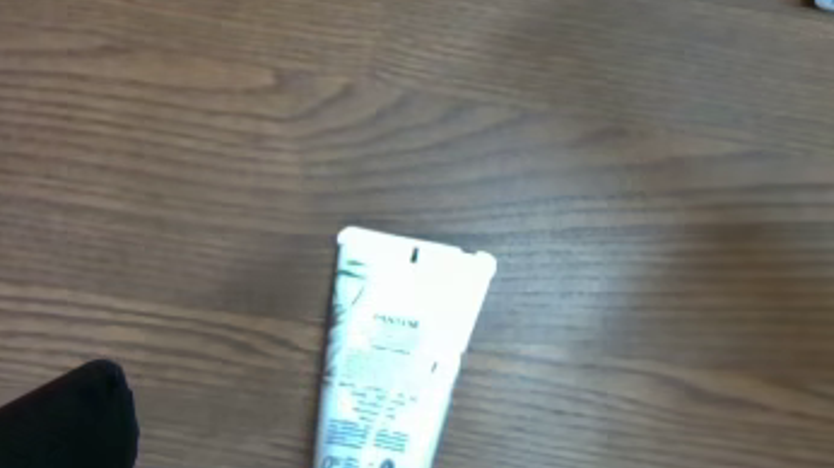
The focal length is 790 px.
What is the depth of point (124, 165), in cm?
38.2
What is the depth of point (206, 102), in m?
0.395
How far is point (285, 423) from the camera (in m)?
0.363
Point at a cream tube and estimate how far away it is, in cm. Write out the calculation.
Position in the image: (410, 288)
Edge pixels: (321, 393), (448, 407)
Apparent size = sqrt((448 - 321)^2 + (407 - 393)^2) = 128 px
Physical size ≈ 5.8 cm
Depth = focal length * physical size / apparent size = 790 * 5.8 / 128 = 35.8 cm
